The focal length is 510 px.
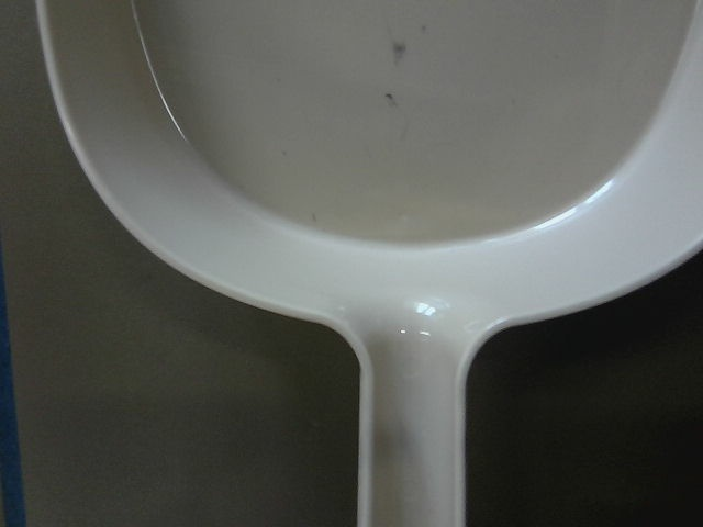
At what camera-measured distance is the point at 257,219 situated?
19.4 centimetres

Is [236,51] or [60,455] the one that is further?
[60,455]

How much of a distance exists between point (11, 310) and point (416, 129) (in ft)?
0.582

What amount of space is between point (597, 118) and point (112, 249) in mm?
189

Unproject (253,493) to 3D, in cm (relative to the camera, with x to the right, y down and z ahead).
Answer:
(-4.2, 9.7, 21.8)

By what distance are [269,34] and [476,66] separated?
74 mm

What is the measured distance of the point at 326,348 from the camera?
0.206m

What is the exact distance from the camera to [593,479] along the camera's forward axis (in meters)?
0.209

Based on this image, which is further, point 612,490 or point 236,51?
point 612,490

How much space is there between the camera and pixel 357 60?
0.599 ft

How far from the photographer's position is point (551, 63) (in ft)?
0.592

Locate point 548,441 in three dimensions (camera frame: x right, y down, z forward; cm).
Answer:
(8.0, 7.2, 20.8)

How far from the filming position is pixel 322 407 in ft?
0.689

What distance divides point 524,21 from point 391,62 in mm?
48

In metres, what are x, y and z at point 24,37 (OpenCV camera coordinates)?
(-0.121, -0.085, 0.188)

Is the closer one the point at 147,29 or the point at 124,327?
the point at 147,29

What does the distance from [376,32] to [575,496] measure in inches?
7.84

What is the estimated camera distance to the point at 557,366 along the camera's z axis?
7.95 inches

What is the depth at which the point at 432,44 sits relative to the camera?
18.0 cm

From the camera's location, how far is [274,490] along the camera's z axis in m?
0.217

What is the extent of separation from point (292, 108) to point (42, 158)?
0.099 metres
